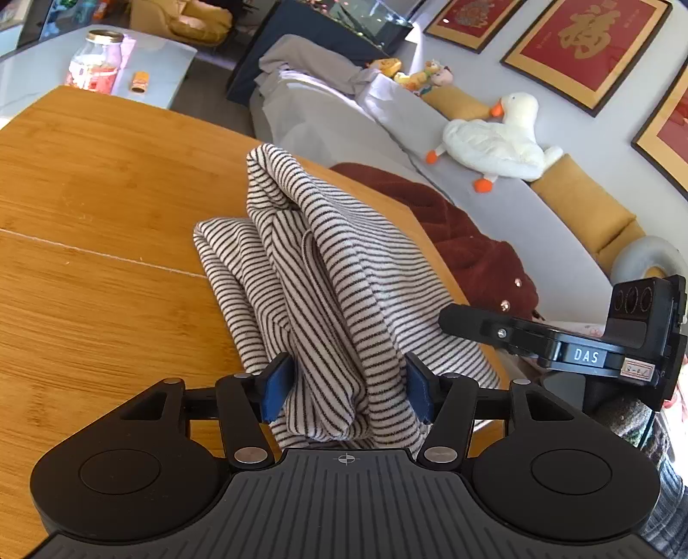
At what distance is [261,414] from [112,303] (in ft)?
0.386

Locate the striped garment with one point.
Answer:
(327, 280)

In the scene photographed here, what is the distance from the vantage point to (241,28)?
9.851ft

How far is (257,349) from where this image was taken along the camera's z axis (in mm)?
151

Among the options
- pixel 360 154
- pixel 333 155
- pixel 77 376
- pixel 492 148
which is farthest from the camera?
pixel 492 148

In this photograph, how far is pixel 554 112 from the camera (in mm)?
1106

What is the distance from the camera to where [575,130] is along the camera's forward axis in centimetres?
102.2

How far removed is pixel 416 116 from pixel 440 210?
109.6 centimetres

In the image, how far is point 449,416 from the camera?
0.074m

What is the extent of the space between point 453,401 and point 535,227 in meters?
1.126

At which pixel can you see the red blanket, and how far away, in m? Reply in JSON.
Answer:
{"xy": [469, 250], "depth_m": 0.552}

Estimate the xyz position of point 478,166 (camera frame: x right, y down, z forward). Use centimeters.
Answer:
(51.9, -45.6, 111.3)

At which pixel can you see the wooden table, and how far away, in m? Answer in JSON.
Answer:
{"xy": [99, 241], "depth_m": 0.160}

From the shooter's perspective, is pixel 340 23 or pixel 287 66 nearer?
pixel 287 66

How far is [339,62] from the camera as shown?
1.814m

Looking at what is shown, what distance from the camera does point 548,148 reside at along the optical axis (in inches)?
42.72

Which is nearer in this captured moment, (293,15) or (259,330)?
(259,330)

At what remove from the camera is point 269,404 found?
0.099 metres

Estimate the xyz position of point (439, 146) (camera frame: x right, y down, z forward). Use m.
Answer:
(0.415, -0.606, 1.281)

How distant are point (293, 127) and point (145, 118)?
2.859 feet
